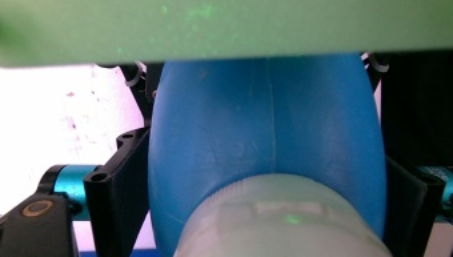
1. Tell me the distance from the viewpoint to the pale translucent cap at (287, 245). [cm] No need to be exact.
about 5cm
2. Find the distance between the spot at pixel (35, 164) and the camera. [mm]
about 297mm
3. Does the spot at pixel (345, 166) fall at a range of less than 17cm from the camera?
yep
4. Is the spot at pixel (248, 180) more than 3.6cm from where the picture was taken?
yep
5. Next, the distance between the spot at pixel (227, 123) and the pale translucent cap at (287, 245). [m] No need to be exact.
about 0.03m
